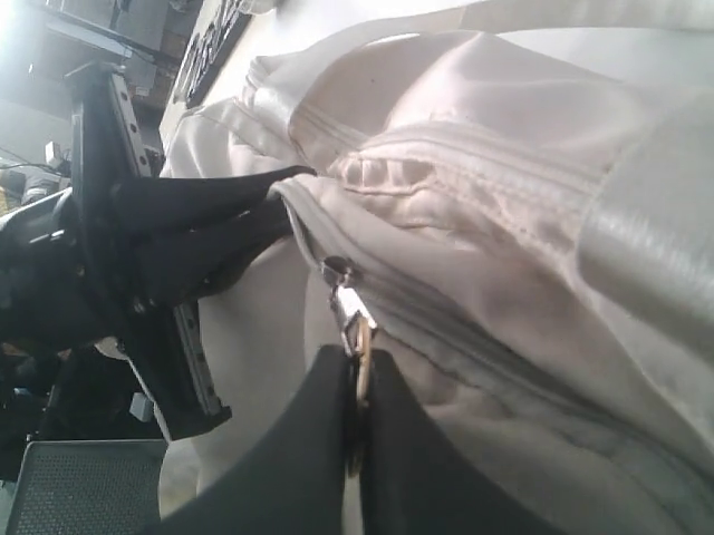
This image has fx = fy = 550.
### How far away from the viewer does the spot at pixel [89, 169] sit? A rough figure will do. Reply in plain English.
Looking through the camera, the spot at pixel [89, 169] is about 9 inches away.

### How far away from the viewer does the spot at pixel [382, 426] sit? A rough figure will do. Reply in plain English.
Looking through the camera, the spot at pixel [382, 426] is about 3 inches away.

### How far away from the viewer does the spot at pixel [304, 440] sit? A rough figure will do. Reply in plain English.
Looking through the camera, the spot at pixel [304, 440] is about 3 inches away.

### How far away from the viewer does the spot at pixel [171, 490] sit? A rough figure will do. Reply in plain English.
Looking through the camera, the spot at pixel [171, 490] is about 17 inches away.

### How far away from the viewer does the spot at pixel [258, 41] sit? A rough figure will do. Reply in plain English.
Looking through the camera, the spot at pixel [258, 41] is about 40 inches away.

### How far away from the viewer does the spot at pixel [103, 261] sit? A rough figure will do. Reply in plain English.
Looking through the camera, the spot at pixel [103, 261] is about 8 inches away.

